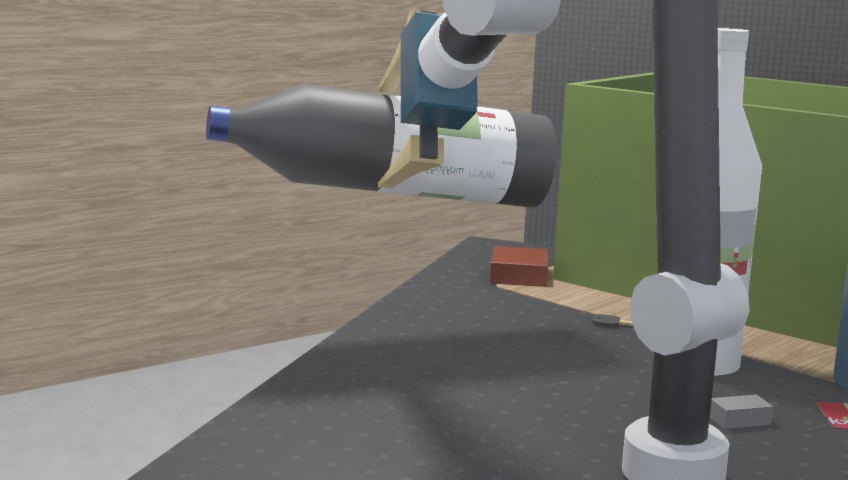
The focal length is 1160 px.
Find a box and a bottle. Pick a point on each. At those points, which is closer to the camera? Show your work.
Box: pixel (519, 266), depth ≈ 127.7 cm
Bottle: pixel (373, 141), depth ≈ 101.1 cm
Comparison: 101.1 < 127.7
Closer: bottle
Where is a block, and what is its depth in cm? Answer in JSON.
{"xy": [741, 411], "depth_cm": 92.1}
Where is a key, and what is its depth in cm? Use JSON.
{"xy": [609, 320], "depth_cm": 116.1}
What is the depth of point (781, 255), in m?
1.136
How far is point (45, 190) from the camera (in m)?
3.271
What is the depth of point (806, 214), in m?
1.113
